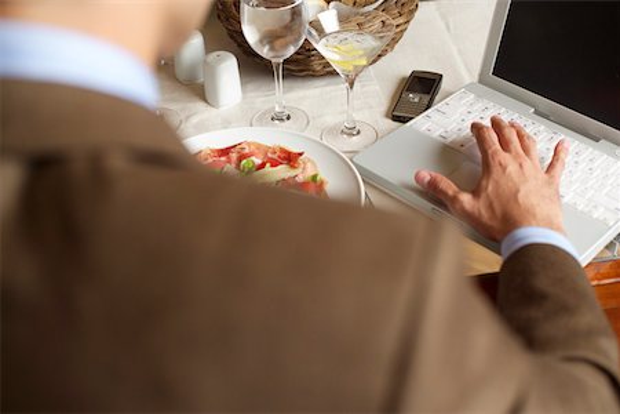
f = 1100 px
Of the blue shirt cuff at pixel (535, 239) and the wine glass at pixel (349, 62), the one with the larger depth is the wine glass.
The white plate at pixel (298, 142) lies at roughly 1.4 m from the camera.
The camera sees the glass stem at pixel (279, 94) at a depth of 1.5 m.
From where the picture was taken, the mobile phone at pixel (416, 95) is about 1.5 m away.
